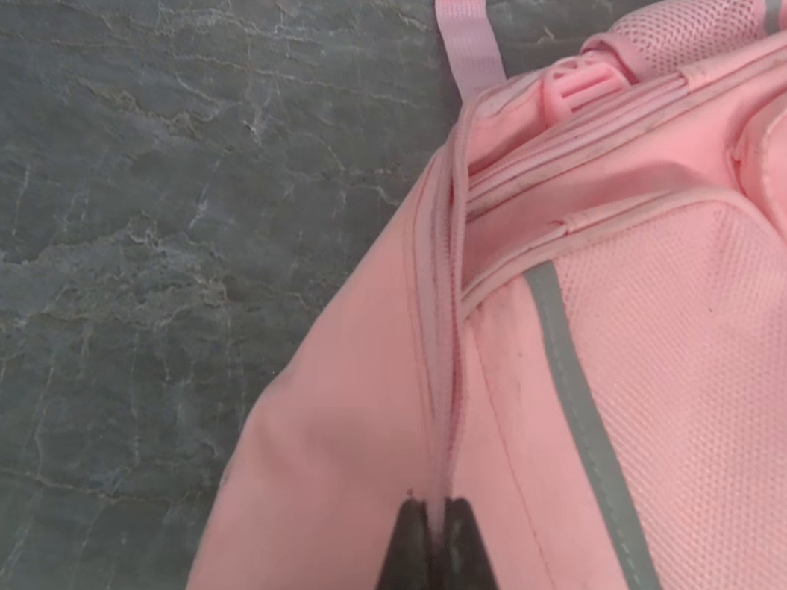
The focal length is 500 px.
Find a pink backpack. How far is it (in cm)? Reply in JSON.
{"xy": [738, 321], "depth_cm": 14.3}
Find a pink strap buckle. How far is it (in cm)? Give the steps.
Pixel: (583, 79)
Edge pixels: (541, 100), (614, 64)
Size in the image = sqrt((614 - 541)^2 + (100 - 64)^2) = 81 px
Real size ≈ 3.1 cm
Depth = focal length * real size / size in the image = 500 * 3.1 / 81 = 19.1 cm
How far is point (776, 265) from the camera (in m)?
0.153
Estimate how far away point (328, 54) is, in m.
0.226
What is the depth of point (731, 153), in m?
0.179
